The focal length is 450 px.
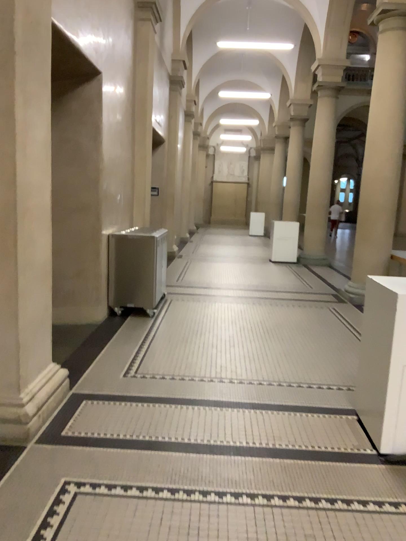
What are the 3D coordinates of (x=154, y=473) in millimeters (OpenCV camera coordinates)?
(-265, 1095, 2428)

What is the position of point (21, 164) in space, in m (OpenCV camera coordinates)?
(-1.03, -0.59, 2.57)

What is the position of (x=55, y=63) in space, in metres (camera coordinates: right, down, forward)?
(-1.35, -1.86, 4.11)

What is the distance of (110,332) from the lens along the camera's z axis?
492 centimetres

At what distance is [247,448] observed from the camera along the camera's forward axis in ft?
8.93

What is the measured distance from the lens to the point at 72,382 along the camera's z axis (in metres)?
3.56

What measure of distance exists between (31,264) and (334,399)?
2.37 metres

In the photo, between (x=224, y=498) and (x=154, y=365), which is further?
(x=154, y=365)

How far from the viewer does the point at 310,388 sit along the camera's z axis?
3.61 meters

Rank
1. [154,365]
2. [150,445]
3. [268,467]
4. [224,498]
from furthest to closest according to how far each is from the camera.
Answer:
[154,365] → [150,445] → [268,467] → [224,498]

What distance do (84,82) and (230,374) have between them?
10.9 feet

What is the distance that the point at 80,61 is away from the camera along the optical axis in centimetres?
427

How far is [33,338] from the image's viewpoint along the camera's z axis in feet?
9.44

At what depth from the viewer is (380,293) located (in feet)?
9.30

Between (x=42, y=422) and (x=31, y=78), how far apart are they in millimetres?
2088

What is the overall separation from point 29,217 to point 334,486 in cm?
226

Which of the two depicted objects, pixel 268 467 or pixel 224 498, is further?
pixel 268 467

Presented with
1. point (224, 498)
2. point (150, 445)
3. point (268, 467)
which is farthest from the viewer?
point (150, 445)

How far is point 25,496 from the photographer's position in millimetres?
2199

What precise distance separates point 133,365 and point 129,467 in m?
1.52

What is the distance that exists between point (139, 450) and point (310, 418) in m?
1.20

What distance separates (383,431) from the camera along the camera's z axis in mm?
2672

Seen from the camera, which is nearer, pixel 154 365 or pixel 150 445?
pixel 150 445
